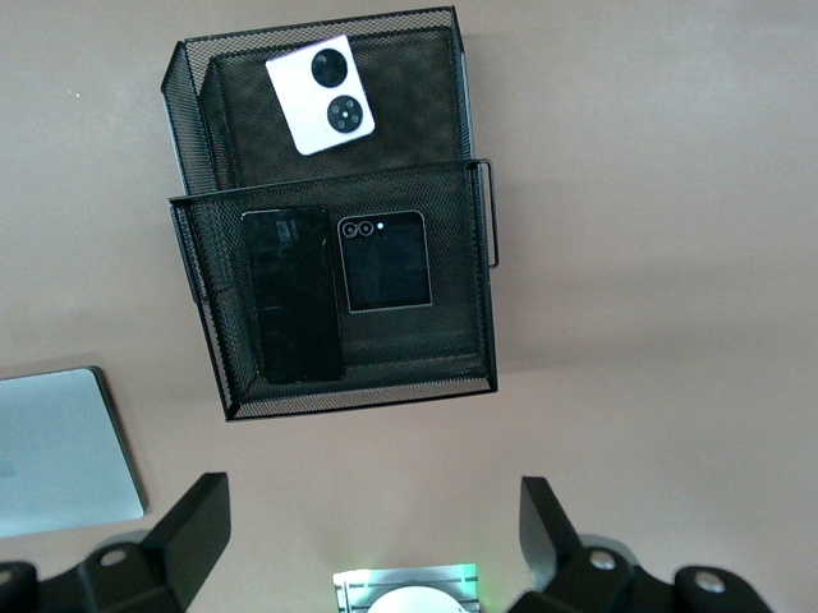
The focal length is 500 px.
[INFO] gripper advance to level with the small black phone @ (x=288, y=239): 263mm.
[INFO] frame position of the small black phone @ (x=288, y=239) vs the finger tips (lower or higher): Higher.
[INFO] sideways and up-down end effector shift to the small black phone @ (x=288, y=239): 90mm left, 88mm up.
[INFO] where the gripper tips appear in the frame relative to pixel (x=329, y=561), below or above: Above.
